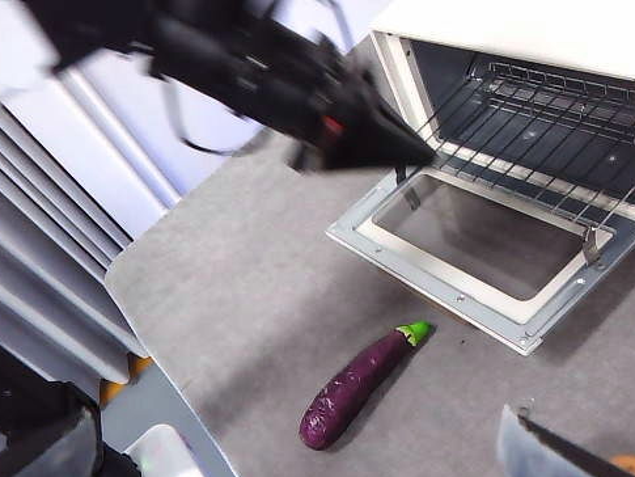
Q: In the real world, how long is the eggplant at (x=358, y=383)? No need to be exact.
A: It's about 16 cm long.
Q: How far into the scene is the open oven door at (x=478, y=256), counting from the camera? No need to be exact.
A: About 63 cm from the camera.
Q: Jaw opening for the eggplant at (x=358, y=383)? No need to be exact.
A: Maybe 4 cm.
Q: Who's closer to the camera, the counter at (x=267, y=315) or the eggplant at (x=358, y=383)?
A: The nearer one is the eggplant.
